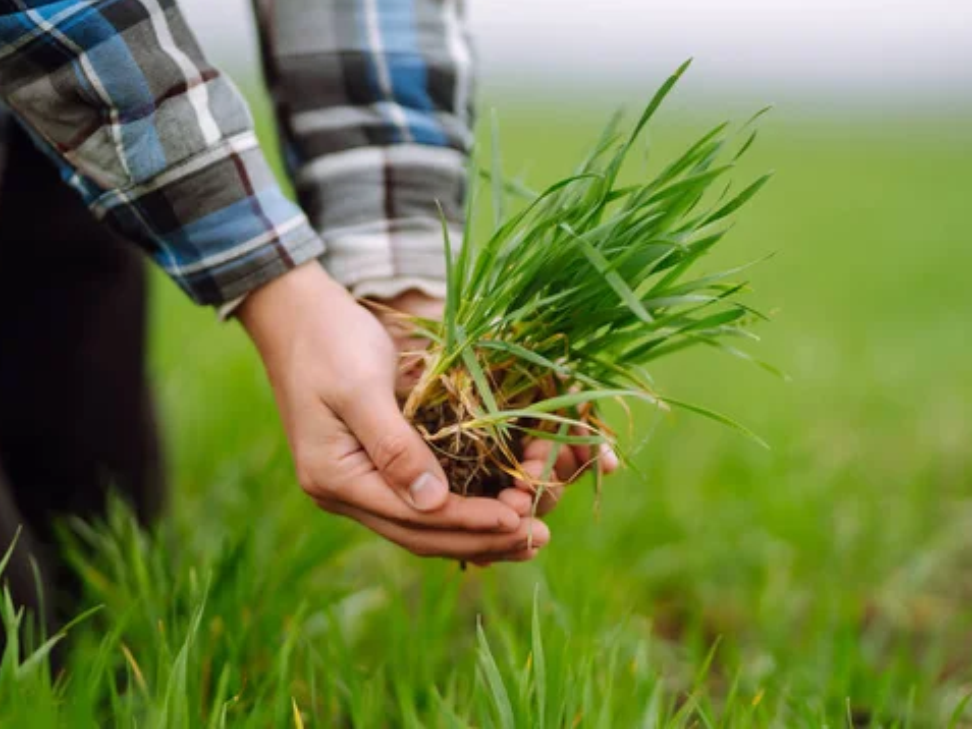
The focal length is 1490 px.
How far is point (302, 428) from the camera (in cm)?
74.8
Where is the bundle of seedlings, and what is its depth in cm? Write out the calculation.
Position in the image: (579, 302)
Endpoints: (437, 453), (750, 123)
Apparent size = √((750 - 437)² + (453 - 123)²) = 455 px
Actual size ≈ 23.0 cm
Distance = focal length × actual size / apparent size = 1490 × 23.0 / 455 = 75.3 cm
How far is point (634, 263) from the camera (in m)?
0.73
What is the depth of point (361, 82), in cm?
87.4
